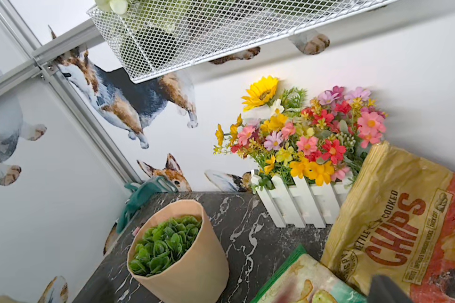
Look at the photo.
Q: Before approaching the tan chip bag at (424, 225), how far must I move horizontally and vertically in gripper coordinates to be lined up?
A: right 25.2cm, down 24.5cm
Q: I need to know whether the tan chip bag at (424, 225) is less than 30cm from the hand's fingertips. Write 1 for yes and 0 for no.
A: 0
